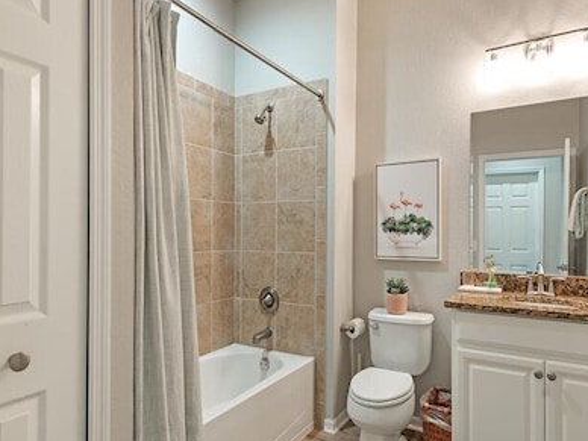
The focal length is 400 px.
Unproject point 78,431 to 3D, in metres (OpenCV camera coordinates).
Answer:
(-0.56, 0.55, 1.06)

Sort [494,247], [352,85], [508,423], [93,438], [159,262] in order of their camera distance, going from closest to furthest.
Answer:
[93,438] < [159,262] < [508,423] < [494,247] < [352,85]

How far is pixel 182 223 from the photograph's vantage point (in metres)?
1.52

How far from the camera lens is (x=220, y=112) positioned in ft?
8.83

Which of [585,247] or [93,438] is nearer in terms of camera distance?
[93,438]

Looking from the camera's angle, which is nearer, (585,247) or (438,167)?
(585,247)

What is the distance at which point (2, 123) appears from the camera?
93 centimetres

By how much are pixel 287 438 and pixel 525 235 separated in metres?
1.73

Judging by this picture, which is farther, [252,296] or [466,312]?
[252,296]

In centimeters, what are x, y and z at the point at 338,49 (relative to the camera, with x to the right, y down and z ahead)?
(29, -105, 247)

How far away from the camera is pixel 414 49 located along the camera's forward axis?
2.48 meters

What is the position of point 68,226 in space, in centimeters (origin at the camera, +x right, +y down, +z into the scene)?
(-57, 2, 105)

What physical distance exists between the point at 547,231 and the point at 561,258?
16cm

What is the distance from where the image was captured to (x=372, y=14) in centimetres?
264

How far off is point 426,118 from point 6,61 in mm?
2102

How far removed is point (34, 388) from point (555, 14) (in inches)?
108

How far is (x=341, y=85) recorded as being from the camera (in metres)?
2.50

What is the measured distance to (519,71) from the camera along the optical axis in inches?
85.3

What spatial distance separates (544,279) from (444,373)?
0.79m

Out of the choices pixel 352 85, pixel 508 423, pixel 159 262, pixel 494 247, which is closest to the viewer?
pixel 159 262

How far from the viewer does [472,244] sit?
2.27 m

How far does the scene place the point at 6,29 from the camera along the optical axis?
3.08 feet

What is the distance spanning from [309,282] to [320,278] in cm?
8
